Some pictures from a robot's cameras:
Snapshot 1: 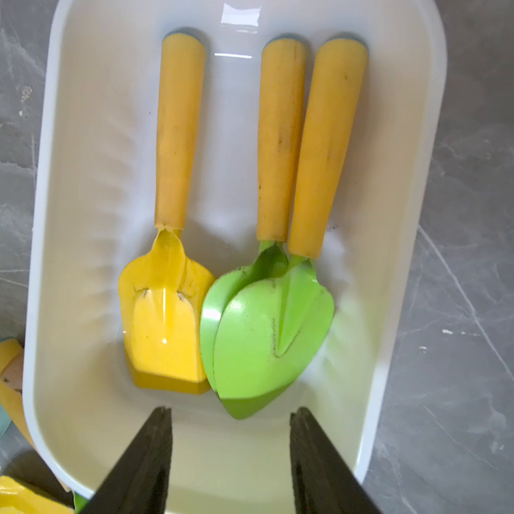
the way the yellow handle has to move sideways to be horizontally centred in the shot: left.
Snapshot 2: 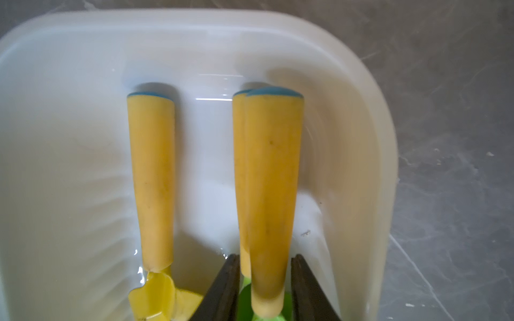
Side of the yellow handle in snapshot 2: left.
